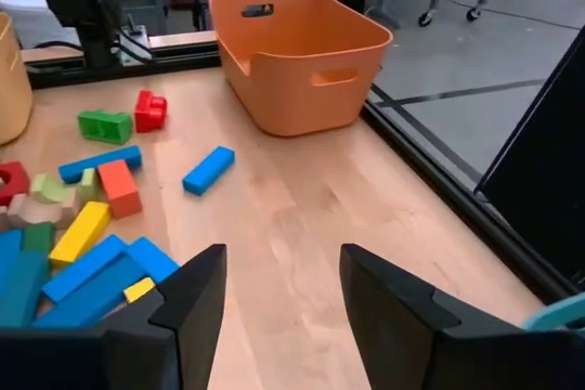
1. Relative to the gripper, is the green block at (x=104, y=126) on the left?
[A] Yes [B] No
[A]
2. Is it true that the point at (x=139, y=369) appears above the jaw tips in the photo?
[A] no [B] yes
[A]
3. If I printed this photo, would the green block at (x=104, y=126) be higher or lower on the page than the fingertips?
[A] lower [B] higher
[B]
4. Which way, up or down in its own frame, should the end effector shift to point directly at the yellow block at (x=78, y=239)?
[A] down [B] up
[A]
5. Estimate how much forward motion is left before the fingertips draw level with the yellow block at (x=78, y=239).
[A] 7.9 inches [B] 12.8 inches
[A]
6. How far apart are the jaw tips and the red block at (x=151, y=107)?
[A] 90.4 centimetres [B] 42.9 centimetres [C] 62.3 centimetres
[B]
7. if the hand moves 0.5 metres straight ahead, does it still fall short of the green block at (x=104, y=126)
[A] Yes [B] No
[B]
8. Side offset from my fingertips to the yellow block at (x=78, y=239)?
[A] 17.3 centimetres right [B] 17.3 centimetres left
[B]
